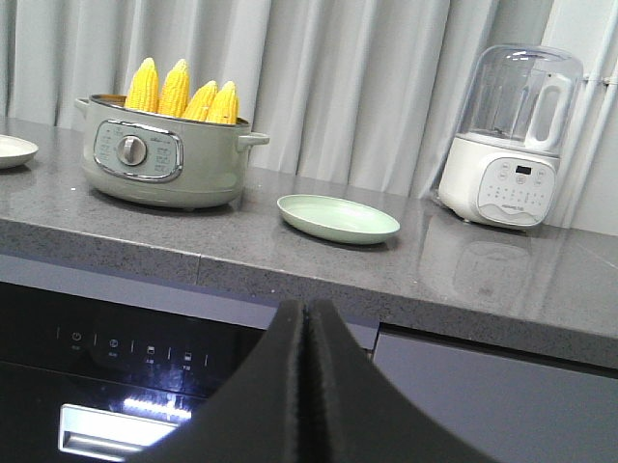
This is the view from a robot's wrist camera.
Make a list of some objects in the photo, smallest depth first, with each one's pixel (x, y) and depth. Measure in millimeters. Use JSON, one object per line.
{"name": "gray-green cooking pot", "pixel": [138, 156], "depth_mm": 632}
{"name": "yellow corn cob", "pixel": [143, 92], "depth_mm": 772}
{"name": "yellow corn cob", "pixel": [224, 108], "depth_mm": 777}
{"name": "yellow corn cob", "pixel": [199, 105], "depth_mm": 800}
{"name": "yellow corn cob", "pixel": [174, 95], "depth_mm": 802}
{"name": "white plate", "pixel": [328, 218], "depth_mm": 803}
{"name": "white plate", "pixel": [14, 151], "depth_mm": 808}
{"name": "white blender", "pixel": [500, 169], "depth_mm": 942}

